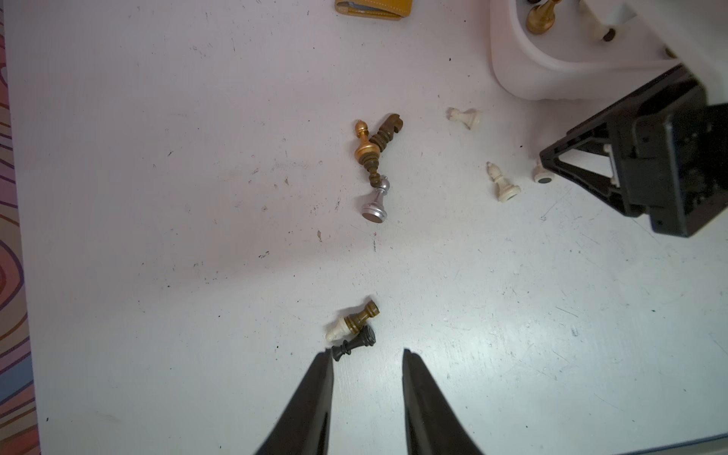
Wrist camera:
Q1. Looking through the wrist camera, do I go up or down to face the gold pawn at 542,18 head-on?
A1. To face the gold pawn at 542,18 head-on, the arm should shift in its camera frame up.

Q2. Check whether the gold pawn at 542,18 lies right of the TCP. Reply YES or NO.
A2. YES

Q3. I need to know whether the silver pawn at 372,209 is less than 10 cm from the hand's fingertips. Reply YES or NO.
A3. NO

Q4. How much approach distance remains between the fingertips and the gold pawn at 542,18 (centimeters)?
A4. To be level with the gold pawn at 542,18, the gripper must still advance 24.0 cm.

